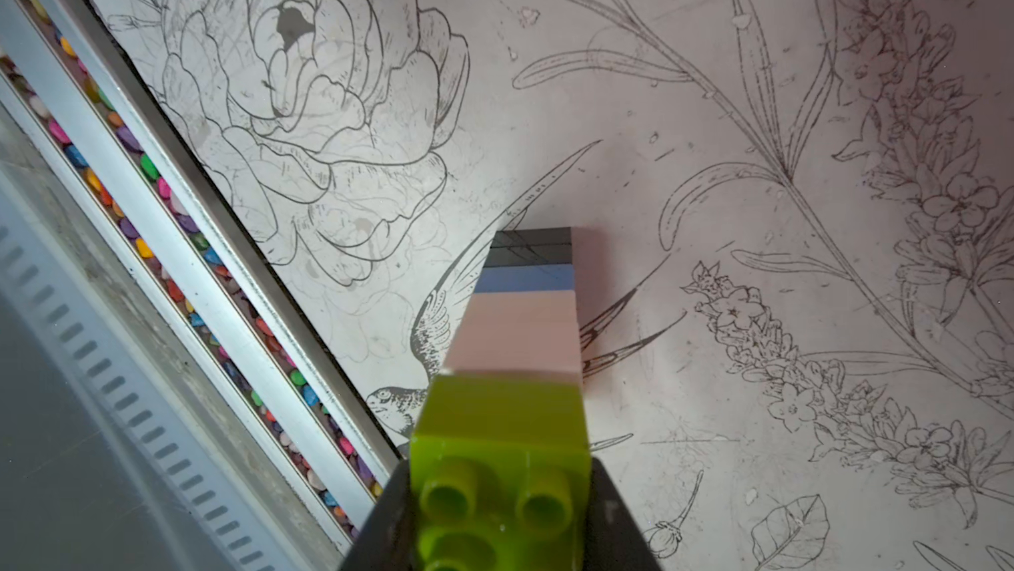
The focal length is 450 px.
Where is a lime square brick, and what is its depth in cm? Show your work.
Position in the image: (501, 464)
Edge pixels: (411, 482), (587, 500)
Size in pixels = √((587 - 411)² + (500 - 482)²) = 177 px
Physical size ≈ 3.0 cm
Depth = focal length × physical size / size in pixels = 450 × 3.0 / 177 = 7.6 cm
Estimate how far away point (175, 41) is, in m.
0.187
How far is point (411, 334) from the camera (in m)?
0.211
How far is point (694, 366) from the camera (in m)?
0.197
